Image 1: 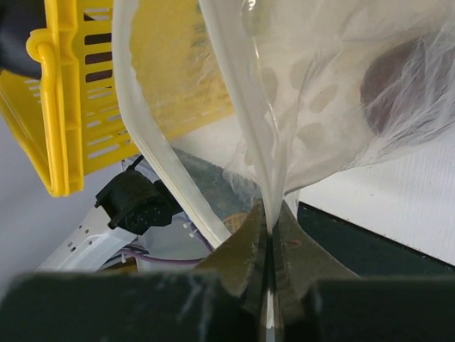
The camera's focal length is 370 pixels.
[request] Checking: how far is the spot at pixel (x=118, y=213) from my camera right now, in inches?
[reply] 22.0
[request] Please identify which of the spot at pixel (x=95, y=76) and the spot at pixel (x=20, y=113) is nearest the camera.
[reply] spot at pixel (x=95, y=76)
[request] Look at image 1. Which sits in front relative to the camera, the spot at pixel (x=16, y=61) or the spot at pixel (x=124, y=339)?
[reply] spot at pixel (x=124, y=339)
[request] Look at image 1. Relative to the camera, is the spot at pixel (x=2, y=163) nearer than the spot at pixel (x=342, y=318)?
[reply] No
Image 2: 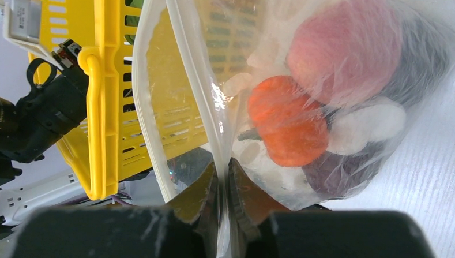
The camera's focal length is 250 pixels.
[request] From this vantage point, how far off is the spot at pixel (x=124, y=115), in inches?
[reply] 10.7
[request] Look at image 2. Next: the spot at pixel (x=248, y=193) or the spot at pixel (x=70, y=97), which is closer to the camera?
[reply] spot at pixel (x=248, y=193)
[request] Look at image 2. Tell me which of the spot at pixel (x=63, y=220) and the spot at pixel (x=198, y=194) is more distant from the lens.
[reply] spot at pixel (x=198, y=194)
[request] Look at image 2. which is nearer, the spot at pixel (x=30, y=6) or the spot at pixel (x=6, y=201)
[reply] spot at pixel (x=30, y=6)
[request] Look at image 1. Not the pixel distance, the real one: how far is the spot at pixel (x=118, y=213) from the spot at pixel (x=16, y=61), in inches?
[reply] 10.9
